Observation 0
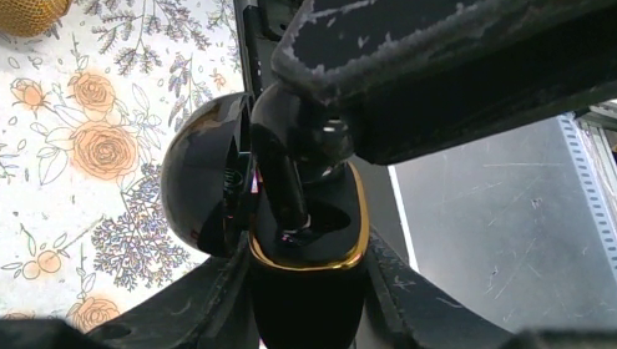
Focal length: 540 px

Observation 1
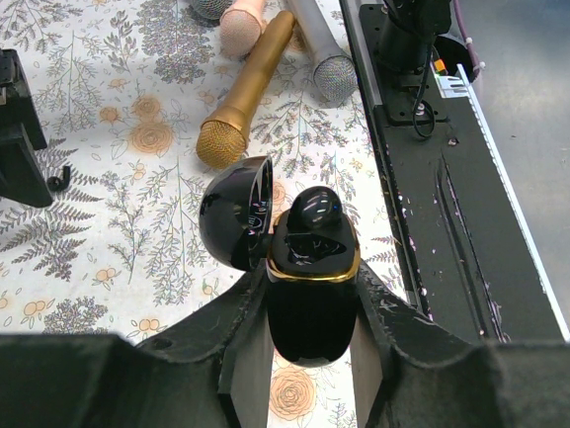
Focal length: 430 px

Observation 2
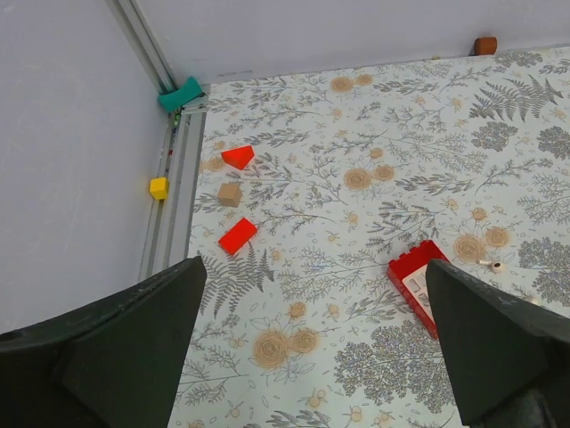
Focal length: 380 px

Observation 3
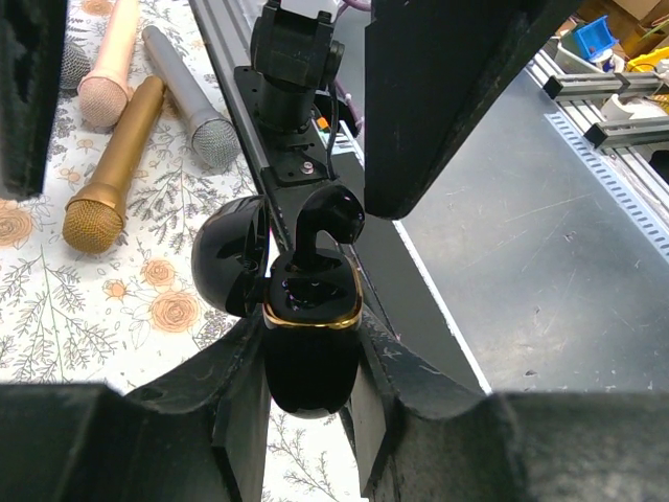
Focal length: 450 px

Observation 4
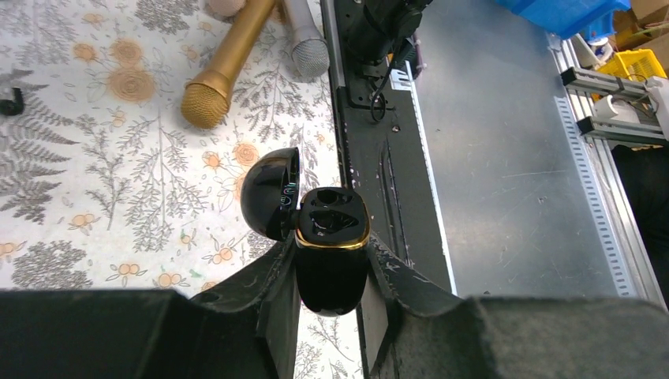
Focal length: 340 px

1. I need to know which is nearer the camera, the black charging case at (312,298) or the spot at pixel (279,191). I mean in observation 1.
the black charging case at (312,298)
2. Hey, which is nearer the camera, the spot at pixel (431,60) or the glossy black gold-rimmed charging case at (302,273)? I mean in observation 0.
the spot at pixel (431,60)
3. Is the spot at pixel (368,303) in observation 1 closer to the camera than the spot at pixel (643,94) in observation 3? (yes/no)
yes
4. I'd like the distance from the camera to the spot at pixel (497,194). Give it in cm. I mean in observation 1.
43.3 centimeters
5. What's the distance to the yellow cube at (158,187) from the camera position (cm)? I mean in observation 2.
62.6 centimeters
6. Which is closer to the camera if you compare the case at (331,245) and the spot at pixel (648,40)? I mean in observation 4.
the case at (331,245)
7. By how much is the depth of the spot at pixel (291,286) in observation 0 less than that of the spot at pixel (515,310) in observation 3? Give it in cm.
37.9 centimeters
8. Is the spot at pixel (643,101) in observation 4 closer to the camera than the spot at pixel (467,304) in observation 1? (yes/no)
no
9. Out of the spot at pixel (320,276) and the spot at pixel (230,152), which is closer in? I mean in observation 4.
the spot at pixel (320,276)
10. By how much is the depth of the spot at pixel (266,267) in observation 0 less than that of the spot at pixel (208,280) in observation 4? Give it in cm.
24.3 centimeters
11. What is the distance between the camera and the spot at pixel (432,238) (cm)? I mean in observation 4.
44.9 centimeters
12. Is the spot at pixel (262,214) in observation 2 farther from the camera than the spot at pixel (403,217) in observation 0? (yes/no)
yes
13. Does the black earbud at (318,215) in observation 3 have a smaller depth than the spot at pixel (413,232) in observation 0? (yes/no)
yes
